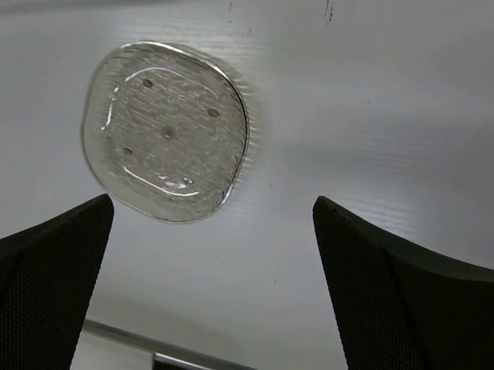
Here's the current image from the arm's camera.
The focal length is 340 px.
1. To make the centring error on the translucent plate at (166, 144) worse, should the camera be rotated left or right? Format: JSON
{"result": "right"}
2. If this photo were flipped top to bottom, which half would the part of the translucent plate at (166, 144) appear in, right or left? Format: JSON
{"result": "left"}
